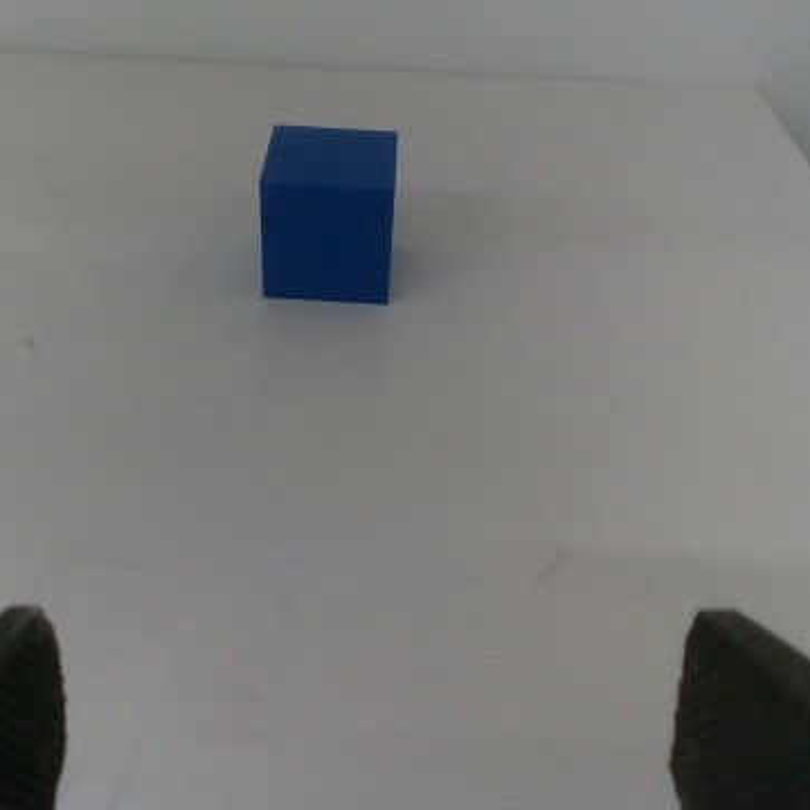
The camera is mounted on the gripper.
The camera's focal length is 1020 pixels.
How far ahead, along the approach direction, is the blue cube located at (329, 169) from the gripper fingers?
The blue cube located at (329, 169): 11.7 inches.

